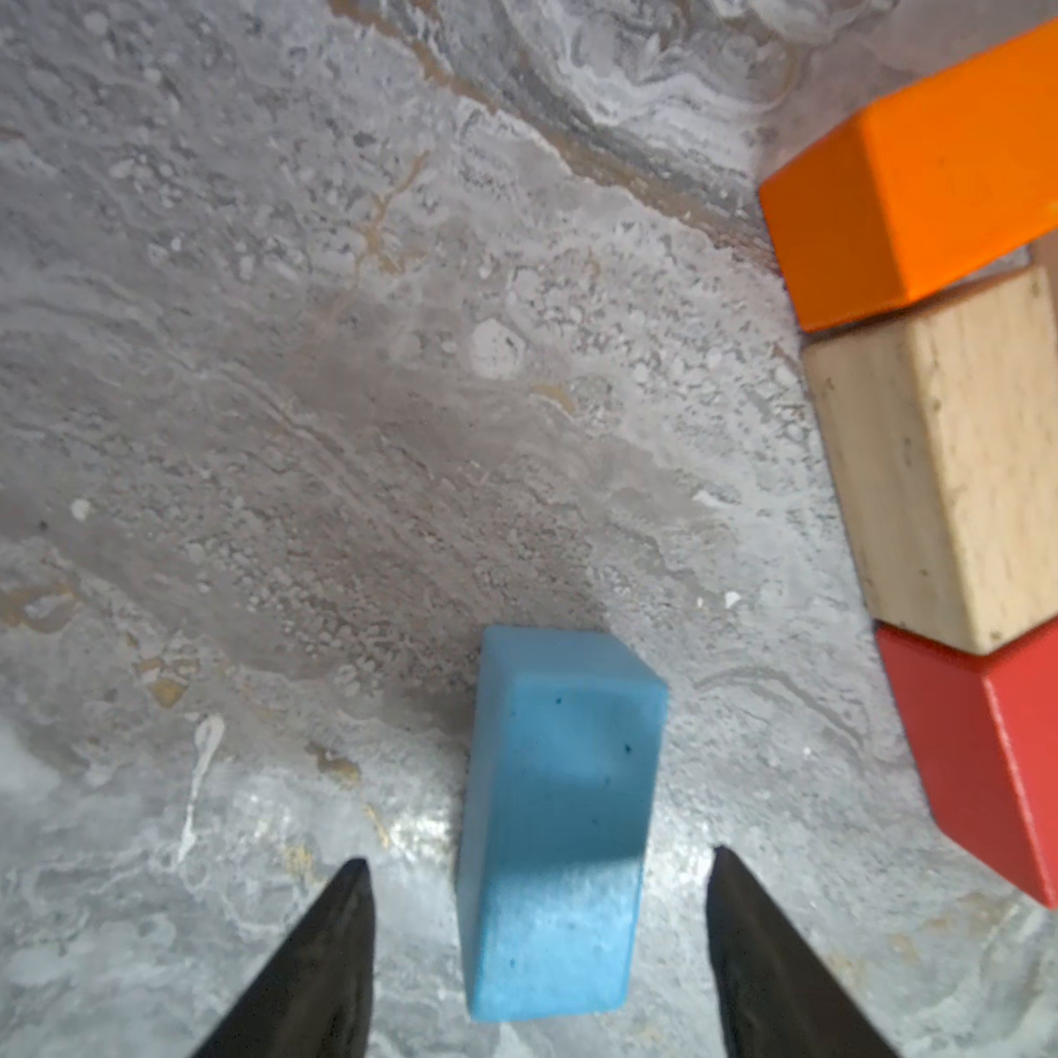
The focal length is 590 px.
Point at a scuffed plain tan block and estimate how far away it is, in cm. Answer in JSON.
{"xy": [940, 387], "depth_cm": 9.9}
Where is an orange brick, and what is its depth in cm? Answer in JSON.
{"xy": [999, 148], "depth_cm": 9.5}
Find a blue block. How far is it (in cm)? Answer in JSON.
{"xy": [569, 718], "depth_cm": 9.5}
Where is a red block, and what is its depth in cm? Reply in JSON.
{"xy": [1010, 718], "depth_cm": 11.3}
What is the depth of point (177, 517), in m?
0.102
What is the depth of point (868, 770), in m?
0.142
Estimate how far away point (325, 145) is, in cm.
9.9
